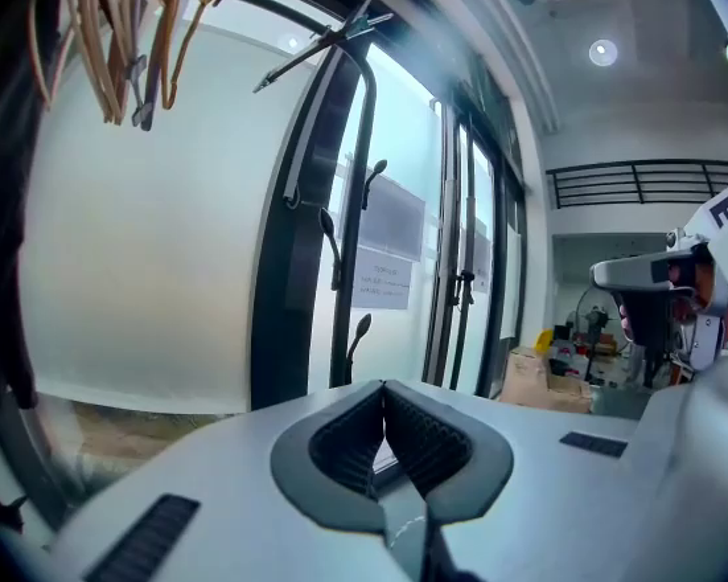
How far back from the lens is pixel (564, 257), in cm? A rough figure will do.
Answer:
290 cm.
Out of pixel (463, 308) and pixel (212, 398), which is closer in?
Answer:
Pixel (212, 398) is the nearer one.
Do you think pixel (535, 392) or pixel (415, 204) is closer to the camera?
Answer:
Pixel (415, 204) is nearer the lens.
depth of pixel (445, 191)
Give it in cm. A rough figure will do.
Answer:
About 87 cm from the camera.
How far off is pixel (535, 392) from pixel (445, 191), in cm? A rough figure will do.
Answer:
The distance is about 153 cm.
